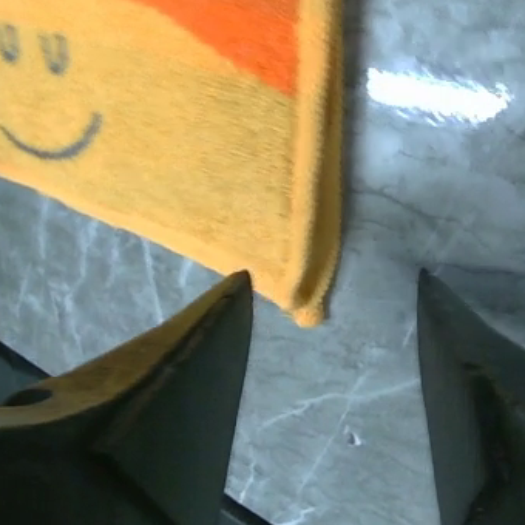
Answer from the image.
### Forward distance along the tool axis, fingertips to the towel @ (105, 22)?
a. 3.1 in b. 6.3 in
a

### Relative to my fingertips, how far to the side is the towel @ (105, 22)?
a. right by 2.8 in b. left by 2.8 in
b

